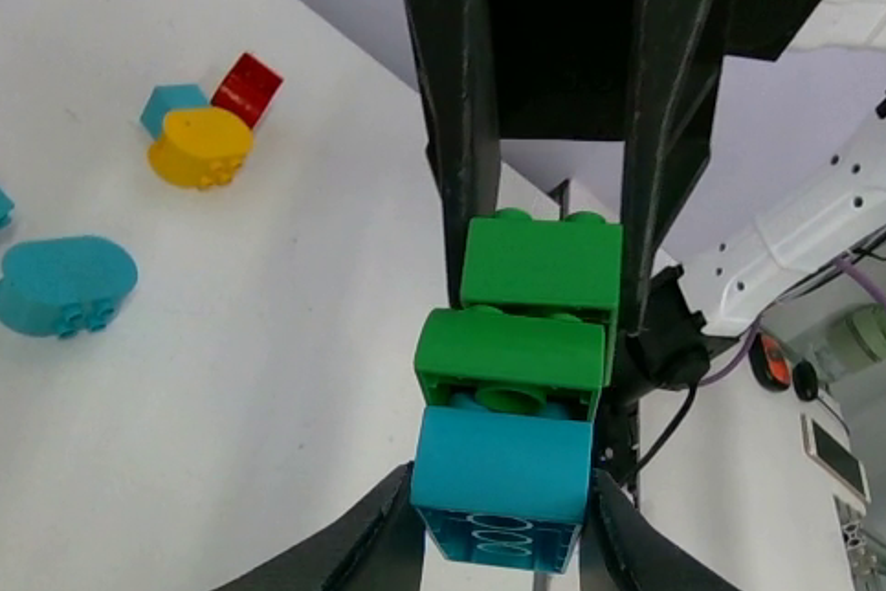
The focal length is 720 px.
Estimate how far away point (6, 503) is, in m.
0.33
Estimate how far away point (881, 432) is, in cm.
136.3
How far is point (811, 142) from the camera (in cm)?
79.2
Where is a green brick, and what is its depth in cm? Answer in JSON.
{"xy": [472, 349], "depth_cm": 12.6}
